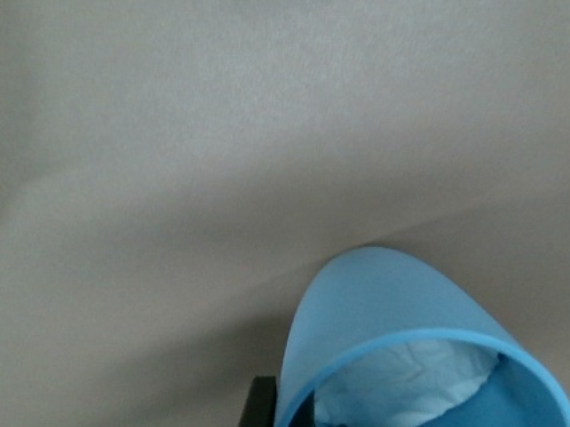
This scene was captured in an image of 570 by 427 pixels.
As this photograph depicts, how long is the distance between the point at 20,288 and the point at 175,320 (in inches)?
2.71

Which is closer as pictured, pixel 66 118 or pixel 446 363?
pixel 446 363

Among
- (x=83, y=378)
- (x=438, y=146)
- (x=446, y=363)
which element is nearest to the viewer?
(x=446, y=363)

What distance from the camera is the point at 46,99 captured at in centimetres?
21.9

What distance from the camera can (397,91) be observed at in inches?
8.42

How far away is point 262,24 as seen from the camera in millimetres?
211

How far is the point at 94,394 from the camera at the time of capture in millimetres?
239

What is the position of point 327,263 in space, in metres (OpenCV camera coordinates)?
(0.019, 0.022, 0.227)

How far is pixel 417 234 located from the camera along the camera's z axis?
223 millimetres

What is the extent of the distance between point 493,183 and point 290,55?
0.335ft

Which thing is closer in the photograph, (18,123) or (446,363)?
(446,363)

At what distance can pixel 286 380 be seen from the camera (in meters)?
0.14

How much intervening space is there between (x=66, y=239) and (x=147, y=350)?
0.06 metres

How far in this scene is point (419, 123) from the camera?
216mm

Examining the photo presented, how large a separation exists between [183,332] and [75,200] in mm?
74

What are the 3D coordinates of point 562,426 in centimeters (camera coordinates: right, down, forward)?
(7.5, 5.7, 13.4)

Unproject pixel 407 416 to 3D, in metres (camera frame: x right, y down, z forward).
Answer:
(0.048, 0.079, 0.197)

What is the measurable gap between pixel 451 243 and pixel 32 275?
0.603ft

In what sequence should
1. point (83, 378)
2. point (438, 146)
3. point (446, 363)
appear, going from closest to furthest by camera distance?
point (446, 363) → point (438, 146) → point (83, 378)

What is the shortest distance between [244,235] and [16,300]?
10.5cm

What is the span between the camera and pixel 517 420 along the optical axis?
163 millimetres

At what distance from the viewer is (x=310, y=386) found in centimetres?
12.5
